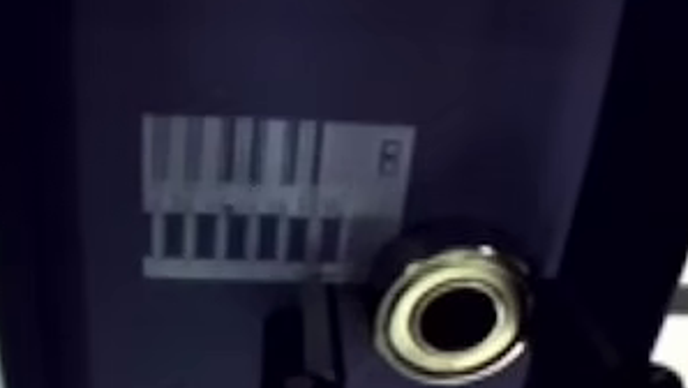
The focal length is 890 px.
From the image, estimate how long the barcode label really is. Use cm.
5.0
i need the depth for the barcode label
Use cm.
16.9
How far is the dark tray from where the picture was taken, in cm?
15.0
